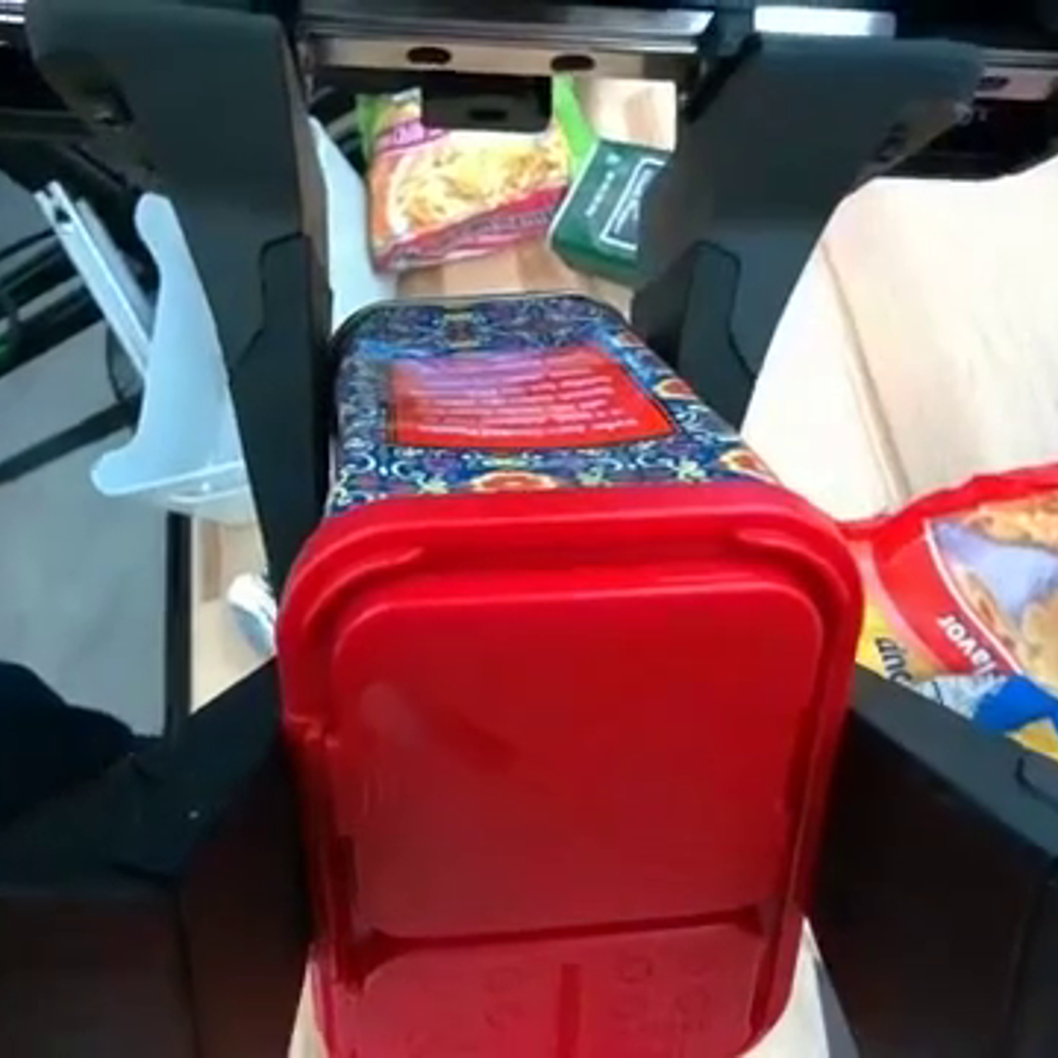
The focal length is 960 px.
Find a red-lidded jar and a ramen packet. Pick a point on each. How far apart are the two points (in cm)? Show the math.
Red-lidded jar: pixel (568, 627), depth ≈ 7.1 cm
Ramen packet: pixel (468, 186), depth ≈ 46.5 cm
Gap in the image plane ≈ 17.2 cm
Depth gap = 46.5 - 7.1 = 39.4 cm
Straight-line distance = sqrt(gap in the image plane^2 + depth gap^2) = sqrt(17.2^2 + 39.4^2) = 43.0 cm
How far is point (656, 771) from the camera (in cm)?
7.7
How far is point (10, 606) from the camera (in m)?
2.011
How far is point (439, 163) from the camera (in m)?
0.471
